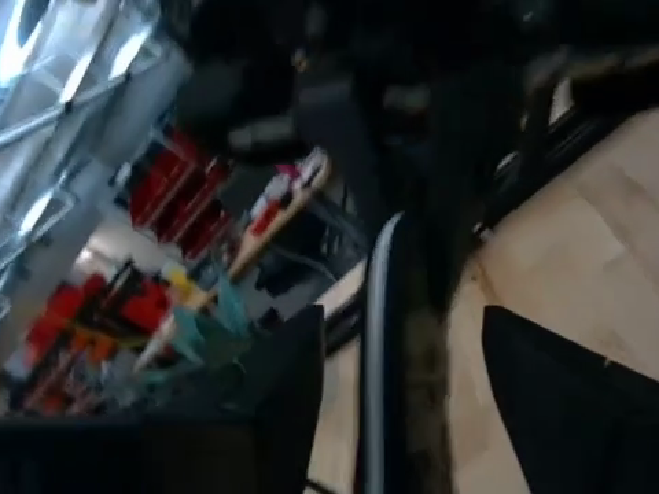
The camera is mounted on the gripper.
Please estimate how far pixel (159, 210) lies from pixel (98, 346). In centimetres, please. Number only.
255.8

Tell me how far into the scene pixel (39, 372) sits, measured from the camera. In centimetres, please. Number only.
298.5

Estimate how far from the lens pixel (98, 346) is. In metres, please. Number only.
2.903

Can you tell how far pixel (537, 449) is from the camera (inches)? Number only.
3.0

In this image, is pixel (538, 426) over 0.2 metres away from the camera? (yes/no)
No

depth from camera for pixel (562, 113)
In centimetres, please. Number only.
57.3

